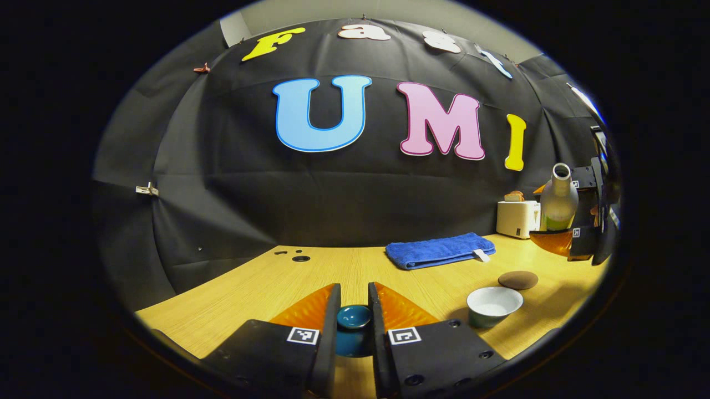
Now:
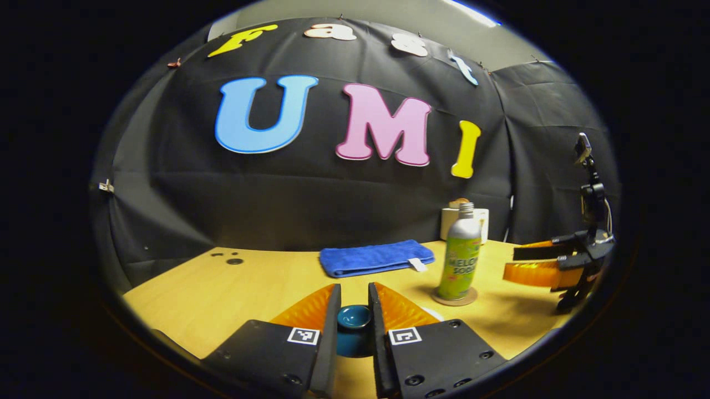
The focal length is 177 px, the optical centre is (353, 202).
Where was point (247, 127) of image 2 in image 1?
[310, 126]
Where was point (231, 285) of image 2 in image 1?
[303, 280]
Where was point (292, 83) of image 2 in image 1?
[347, 83]
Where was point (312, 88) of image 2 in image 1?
[367, 87]
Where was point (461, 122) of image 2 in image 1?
[508, 115]
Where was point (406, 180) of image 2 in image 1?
[465, 174]
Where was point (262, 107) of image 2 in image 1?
[320, 107]
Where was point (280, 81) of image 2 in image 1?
[335, 81]
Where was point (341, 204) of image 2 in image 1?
[407, 199]
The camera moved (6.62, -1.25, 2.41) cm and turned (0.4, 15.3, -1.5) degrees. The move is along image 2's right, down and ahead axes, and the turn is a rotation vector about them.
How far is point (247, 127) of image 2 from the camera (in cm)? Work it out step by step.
Match in image 1: (310, 126)
Lens distortion: too large to triangulate
Depth by eye ≈ 44.0 cm
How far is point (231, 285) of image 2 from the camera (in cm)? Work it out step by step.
Match in image 1: (303, 280)
Lens distortion: too large to triangulate
Depth by eye ≈ 29.1 cm
